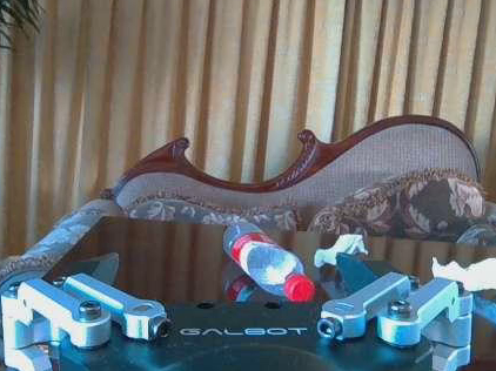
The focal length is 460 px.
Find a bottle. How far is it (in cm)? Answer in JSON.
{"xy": [275, 269], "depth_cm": 59.5}
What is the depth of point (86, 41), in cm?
256.8
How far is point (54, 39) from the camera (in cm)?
256.4
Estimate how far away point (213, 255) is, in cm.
73.5
